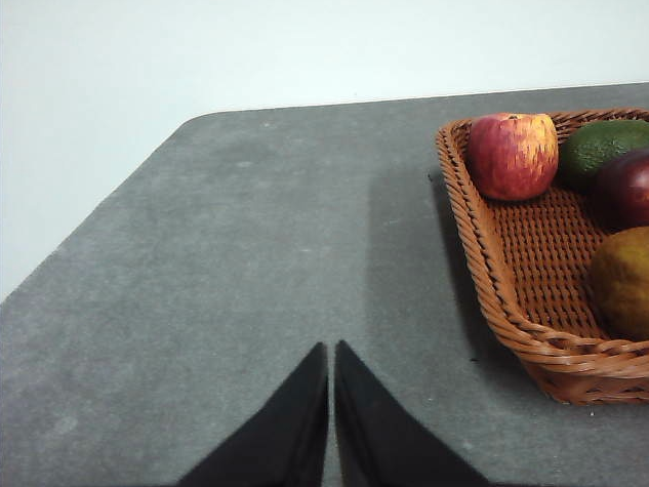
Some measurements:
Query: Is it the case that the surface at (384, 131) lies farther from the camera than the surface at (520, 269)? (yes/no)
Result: yes
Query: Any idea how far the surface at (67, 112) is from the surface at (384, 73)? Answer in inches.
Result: 20
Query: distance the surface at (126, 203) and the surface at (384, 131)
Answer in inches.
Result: 13
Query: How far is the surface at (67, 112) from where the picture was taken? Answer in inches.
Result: 29
